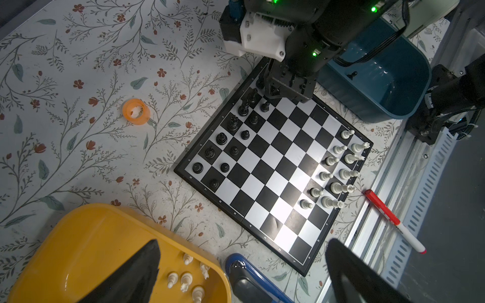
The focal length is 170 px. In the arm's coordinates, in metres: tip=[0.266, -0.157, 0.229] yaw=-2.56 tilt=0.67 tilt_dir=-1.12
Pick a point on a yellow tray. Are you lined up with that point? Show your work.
Yellow tray: pixel (100, 234)
Going straight down, the gripper lands at: (229, 207)
Gap right in the image: about -0.204 m
Gap up in the image: about -0.036 m
Image right, in the arm's axes = (cos(yaw), sin(yaw)) = (cos(-2.56), sin(-2.56)) = (-0.836, -0.549)
Image up, in the arm's axes = (-sin(yaw), cos(yaw)) = (0.549, -0.836)
Move = gap right * image right + gap up * image up = -0.204 * (-0.836, -0.549) + (-0.036) * (0.549, -0.836) = (0.151, 0.142) m
Target = tip + move = (0.266, -0.157) + (0.151, 0.142) = (0.417, -0.015) m
Distance to move = sqrt(0.151^2 + 0.142^2) = 0.207 m
Lined up (within 0.02 m)? 0.207 >= 0.02, so no
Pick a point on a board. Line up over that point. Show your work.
Board: pixel (276, 165)
Going straight down, the gripper lands at: (229, 207)
Gap right in the image: about 0.087 m
Gap up in the image: about 0.069 m
Image right, in the arm's axes = (cos(yaw), sin(yaw)) = (cos(-2.56), sin(-2.56)) = (-0.836, -0.549)
Image up, in the arm's axes = (-sin(yaw), cos(yaw)) = (0.549, -0.836)
Move = gap right * image right + gap up * image up = 0.087 * (-0.836, -0.549) + 0.069 * (0.549, -0.836) = (-0.035, -0.105) m
Target = tip + move = (0.266, -0.157) + (-0.035, -0.105) = (0.231, -0.262) m
Distance to move = sqrt((-0.035)^2 + (-0.105)^2) = 0.111 m
Already lined up (within 0.02 m)? 0.111 >= 0.02, so no
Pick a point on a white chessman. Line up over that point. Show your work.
White chessman: pixel (357, 147)
Going straight down, the gripper lands at: (229, 207)
Gap right in the image: about 0.252 m
Gap up in the image: about 0.103 m
Image right, in the arm's axes = (cos(yaw), sin(yaw)) = (cos(-2.56), sin(-2.56)) = (-0.836, -0.549)
Image up, in the arm's axes = (-sin(yaw), cos(yaw)) = (0.549, -0.836)
Move = gap right * image right + gap up * image up = 0.252 * (-0.836, -0.549) + 0.103 * (0.549, -0.836) = (-0.154, -0.224) m
Target = tip + move = (0.266, -0.157) + (-0.154, -0.224) = (0.112, -0.381) m
Distance to move = sqrt((-0.154)^2 + (-0.224)^2) = 0.272 m
Already lined up (within 0.02 m)? 0.272 >= 0.02, so no
